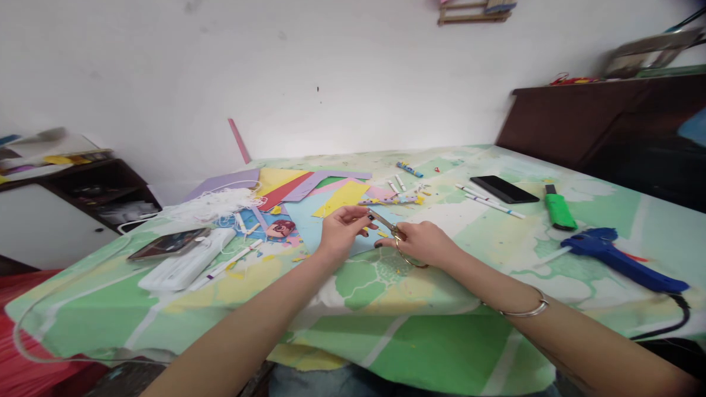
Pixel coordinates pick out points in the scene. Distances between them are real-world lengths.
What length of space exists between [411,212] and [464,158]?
1.638 feet

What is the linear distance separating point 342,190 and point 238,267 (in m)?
0.340

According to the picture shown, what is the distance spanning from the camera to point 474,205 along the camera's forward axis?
1.430 ft

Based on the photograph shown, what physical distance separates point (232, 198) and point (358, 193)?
1.148 feet

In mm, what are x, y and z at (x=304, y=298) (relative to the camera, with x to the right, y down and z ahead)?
(-63, 172, 241)

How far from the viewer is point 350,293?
0.866 feet

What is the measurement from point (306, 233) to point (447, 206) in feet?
1.102

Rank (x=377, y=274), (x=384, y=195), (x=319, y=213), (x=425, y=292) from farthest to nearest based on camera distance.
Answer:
(x=384, y=195)
(x=319, y=213)
(x=377, y=274)
(x=425, y=292)

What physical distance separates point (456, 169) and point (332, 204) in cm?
46.5

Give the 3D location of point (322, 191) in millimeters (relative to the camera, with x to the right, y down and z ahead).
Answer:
(-91, -27, 551)

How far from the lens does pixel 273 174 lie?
71.9 cm

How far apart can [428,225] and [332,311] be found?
21.2 cm

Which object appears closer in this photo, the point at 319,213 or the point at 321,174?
the point at 319,213

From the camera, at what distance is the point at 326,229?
291 millimetres

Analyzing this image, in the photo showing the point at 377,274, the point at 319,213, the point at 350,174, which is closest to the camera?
the point at 377,274

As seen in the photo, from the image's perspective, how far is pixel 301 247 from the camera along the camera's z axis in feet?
1.179

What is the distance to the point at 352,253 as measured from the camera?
328 mm

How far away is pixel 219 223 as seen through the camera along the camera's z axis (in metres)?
0.449

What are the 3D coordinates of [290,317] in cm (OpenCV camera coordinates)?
(-7.8, 19.6, 23.1)

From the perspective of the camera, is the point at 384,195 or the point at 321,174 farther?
the point at 321,174

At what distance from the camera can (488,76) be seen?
2.429ft

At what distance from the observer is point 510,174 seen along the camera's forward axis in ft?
1.874
